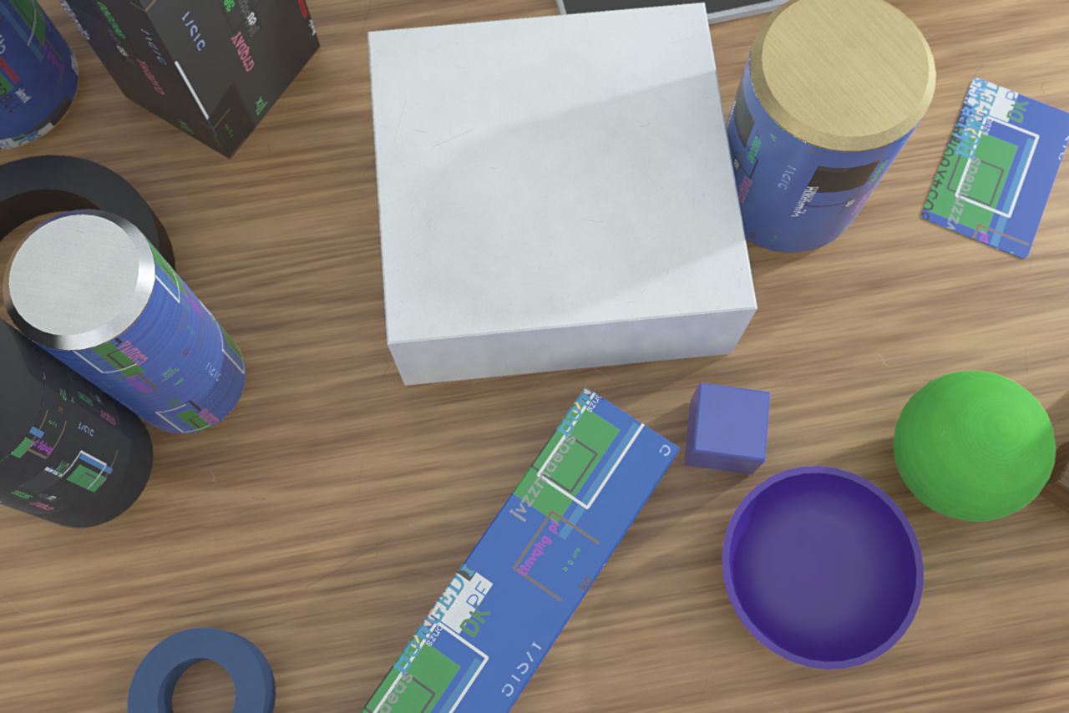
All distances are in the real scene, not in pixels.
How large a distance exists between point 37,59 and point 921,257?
42.9 cm

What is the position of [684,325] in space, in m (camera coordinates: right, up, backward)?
(0.064, 0.013, -0.458)

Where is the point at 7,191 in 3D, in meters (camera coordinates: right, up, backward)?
(-0.246, 0.077, -0.506)

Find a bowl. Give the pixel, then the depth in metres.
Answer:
(823, 568), 0.473 metres

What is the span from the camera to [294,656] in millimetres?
466

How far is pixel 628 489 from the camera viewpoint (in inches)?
17.74

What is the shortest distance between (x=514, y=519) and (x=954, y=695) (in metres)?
0.203

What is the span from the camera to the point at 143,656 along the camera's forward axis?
18.36 inches

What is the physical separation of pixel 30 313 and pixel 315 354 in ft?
0.504

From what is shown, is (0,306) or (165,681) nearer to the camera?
(165,681)

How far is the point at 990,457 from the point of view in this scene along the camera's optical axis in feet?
1.410

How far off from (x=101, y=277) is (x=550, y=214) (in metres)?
0.181

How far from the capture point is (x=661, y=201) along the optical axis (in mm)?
461

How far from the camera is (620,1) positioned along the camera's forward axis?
55.5 centimetres

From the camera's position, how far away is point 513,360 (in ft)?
1.579

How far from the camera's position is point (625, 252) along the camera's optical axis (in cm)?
45.4

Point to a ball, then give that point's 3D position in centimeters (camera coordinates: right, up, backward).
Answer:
(974, 446), at (17.5, -3.6, -43.1)

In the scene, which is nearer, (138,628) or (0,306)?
(138,628)

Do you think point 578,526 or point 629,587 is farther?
point 629,587
